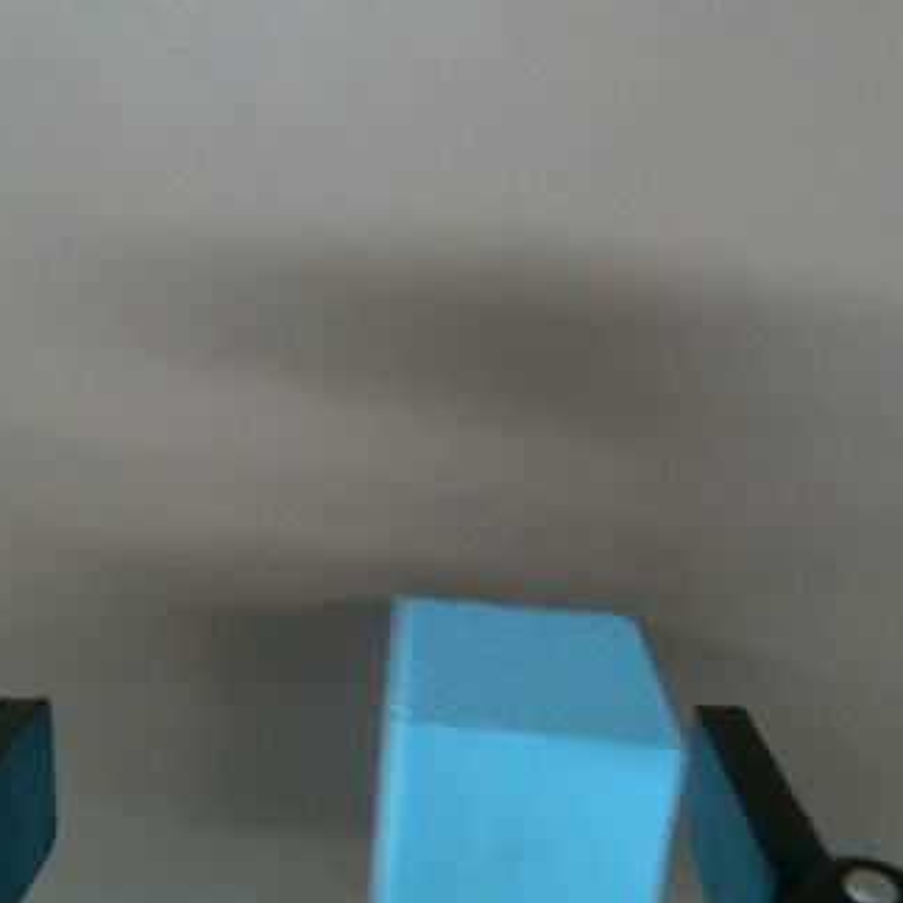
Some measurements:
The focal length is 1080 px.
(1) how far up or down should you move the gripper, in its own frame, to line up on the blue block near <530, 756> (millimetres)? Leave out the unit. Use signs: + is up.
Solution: -27
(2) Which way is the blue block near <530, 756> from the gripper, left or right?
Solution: right
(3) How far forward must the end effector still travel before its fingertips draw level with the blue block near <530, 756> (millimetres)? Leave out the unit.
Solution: 41
